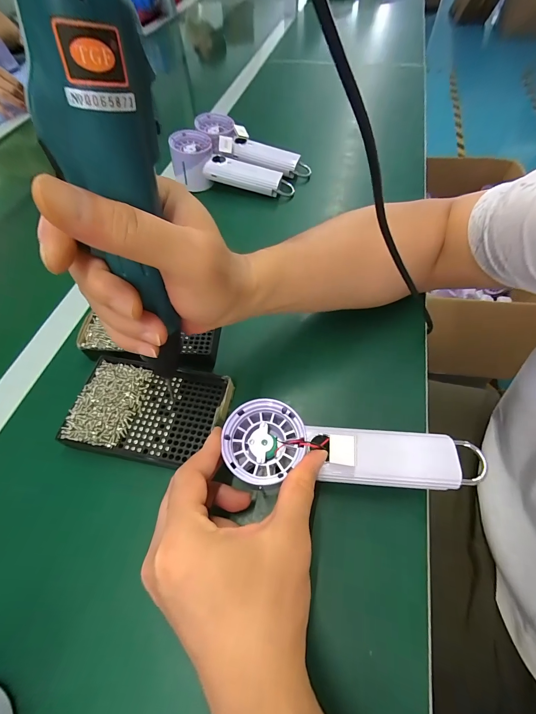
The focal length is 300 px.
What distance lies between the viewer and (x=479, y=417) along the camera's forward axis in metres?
0.459

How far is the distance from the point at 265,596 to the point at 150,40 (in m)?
1.513

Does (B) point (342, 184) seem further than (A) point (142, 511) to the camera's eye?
Yes

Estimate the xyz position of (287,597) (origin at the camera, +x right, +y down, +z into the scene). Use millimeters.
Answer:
(10, 123, 153)

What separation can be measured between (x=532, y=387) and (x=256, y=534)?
293 mm

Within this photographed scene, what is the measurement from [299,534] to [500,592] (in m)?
0.336

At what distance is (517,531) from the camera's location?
0.305 metres

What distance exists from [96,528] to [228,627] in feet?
0.715

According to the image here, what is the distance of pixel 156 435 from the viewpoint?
26.8cm

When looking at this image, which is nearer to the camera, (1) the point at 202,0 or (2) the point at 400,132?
(2) the point at 400,132

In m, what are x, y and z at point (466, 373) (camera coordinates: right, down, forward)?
(0.541, 0.045, 0.816)

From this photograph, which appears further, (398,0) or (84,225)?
(398,0)

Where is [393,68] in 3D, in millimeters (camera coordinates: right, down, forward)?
(301, -692, 718)

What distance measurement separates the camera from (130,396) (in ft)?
0.935

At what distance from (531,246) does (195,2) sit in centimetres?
261.8

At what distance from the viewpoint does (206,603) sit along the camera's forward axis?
142 millimetres

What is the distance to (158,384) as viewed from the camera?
293mm

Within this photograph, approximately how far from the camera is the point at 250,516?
0.243 m

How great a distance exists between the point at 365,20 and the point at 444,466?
161.7 cm

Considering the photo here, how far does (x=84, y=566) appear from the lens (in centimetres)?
26.9

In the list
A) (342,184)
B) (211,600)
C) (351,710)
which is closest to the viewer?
(211,600)

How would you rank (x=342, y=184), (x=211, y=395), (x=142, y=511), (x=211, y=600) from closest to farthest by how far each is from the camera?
1. (x=211, y=600)
2. (x=211, y=395)
3. (x=142, y=511)
4. (x=342, y=184)

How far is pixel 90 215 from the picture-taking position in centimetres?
11.8
